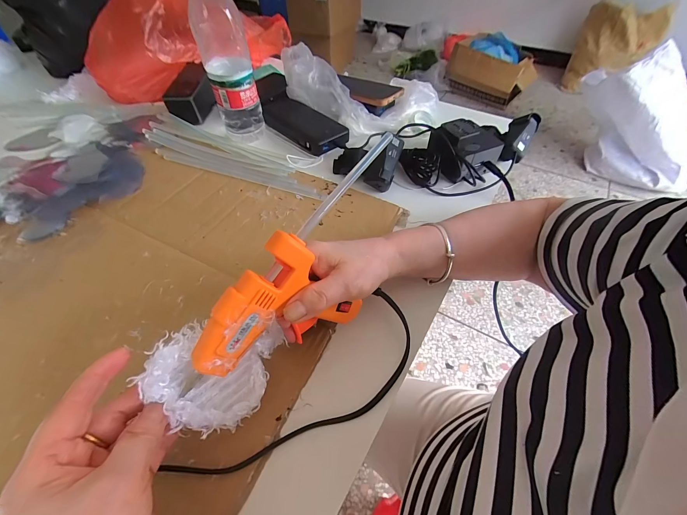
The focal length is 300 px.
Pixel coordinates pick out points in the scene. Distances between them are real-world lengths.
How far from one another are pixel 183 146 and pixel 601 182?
83.12 inches

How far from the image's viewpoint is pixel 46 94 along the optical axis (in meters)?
0.59

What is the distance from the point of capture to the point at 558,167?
1756mm

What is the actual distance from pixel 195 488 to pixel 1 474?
0.481ft

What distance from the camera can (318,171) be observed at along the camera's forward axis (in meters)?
0.44

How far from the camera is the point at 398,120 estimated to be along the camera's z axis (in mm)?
491

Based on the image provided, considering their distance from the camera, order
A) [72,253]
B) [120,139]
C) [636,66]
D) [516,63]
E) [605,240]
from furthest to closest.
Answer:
[516,63]
[636,66]
[120,139]
[72,253]
[605,240]

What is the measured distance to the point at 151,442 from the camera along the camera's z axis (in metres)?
0.17

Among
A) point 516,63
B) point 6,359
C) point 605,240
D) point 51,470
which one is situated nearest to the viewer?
point 51,470

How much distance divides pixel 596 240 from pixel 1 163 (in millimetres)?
779

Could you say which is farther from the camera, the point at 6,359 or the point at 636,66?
the point at 636,66

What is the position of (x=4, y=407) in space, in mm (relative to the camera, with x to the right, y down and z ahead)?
(-283, 125, 248)

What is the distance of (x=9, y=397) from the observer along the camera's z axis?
252mm

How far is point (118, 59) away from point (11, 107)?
260mm

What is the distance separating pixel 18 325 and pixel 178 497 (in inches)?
9.62

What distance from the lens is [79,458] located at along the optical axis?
165 millimetres

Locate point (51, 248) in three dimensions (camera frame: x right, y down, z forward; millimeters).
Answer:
(-349, -10, 354)

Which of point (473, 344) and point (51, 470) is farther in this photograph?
point (473, 344)

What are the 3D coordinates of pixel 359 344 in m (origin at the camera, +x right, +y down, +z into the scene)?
(0.016, 0.086, 0.293)

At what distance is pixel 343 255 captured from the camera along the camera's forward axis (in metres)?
0.24

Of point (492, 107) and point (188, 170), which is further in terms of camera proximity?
point (492, 107)

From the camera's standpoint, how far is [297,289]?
0.734 feet

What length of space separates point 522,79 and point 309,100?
2325 millimetres
